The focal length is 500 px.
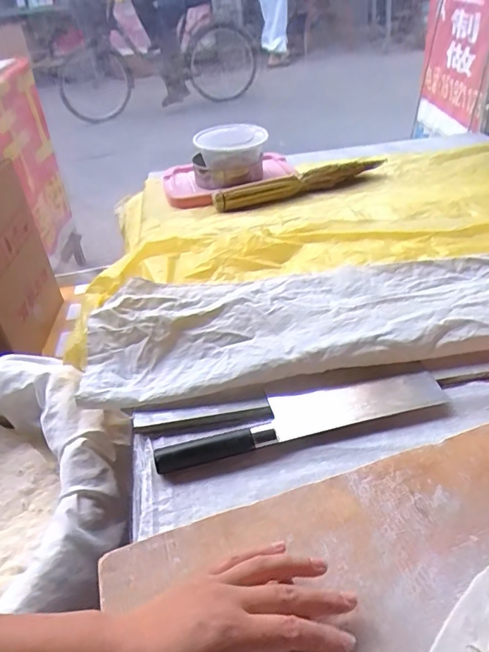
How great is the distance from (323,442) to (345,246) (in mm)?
326

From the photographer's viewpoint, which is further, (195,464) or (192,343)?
(192,343)

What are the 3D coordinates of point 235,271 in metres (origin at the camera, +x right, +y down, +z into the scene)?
(-0.012, -0.074, 0.675)

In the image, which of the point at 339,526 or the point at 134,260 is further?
the point at 134,260

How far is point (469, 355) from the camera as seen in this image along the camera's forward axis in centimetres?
54.3

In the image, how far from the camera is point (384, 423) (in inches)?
19.50

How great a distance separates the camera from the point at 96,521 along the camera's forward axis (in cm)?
51.7

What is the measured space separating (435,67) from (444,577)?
156.2cm

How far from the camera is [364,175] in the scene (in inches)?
38.44

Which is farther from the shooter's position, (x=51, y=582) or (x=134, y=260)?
(x=134, y=260)

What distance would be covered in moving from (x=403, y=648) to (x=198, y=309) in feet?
1.280

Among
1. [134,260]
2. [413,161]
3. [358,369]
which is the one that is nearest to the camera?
[358,369]

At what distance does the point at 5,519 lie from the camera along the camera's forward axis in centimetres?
58.9

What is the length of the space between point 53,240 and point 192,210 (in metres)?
1.008

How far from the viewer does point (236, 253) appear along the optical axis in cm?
69.3

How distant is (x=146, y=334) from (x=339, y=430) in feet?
0.798

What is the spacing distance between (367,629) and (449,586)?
0.224 ft

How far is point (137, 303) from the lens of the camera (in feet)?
1.953

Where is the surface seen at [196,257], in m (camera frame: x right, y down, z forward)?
(-0.067, -0.097, 0.705)

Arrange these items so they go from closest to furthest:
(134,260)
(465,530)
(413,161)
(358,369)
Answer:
(465,530), (358,369), (134,260), (413,161)

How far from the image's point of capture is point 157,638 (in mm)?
302

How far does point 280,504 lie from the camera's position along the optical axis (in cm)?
42.0

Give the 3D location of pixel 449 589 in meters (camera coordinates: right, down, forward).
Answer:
(0.145, 0.186, 0.353)
